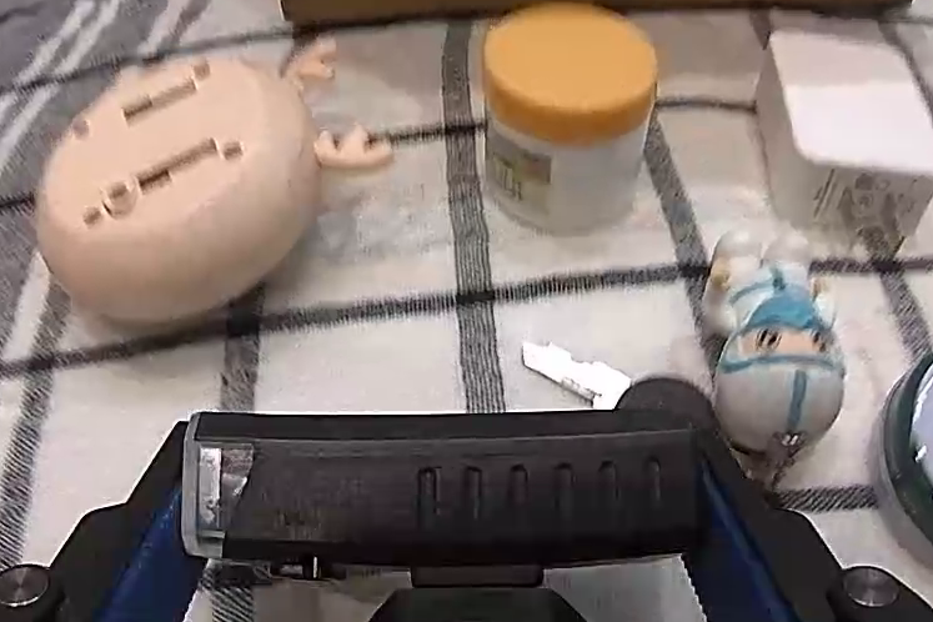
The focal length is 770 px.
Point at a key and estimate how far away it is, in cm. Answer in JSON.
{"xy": [572, 371], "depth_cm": 15.8}
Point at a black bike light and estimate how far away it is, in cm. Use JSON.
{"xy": [447, 490], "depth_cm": 9.4}
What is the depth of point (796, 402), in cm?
12.5
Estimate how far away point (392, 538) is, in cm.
9.1
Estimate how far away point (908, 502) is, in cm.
12.1
